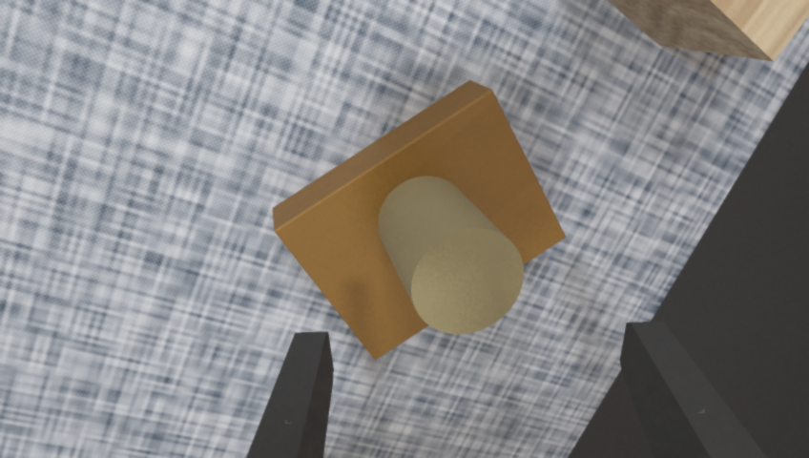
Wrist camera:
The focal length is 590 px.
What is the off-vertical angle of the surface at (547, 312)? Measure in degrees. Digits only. 90
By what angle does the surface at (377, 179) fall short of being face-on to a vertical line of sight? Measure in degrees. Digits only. 0
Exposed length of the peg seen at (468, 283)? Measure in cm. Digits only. 4.5
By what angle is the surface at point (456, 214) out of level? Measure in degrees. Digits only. 90
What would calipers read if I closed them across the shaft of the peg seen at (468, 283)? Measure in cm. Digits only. 3.0
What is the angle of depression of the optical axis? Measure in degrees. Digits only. 65
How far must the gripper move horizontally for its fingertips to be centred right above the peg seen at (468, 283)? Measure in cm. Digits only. 0.7
